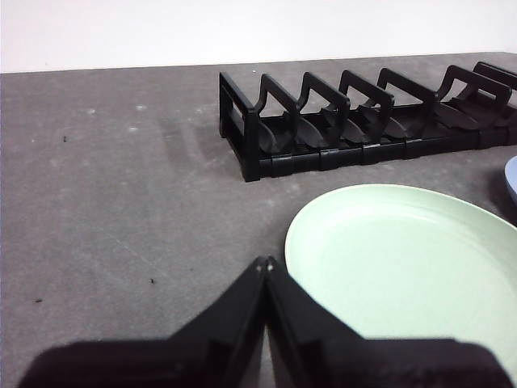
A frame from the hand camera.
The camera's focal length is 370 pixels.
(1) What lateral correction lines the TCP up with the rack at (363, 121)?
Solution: Roughly 131 mm right for the rack at (363, 121).
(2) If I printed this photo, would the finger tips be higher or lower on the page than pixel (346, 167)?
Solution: The finger tips are lower in the photo.
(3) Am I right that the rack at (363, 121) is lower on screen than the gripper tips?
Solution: No.
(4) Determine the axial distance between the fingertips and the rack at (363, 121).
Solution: Close to 373 mm.
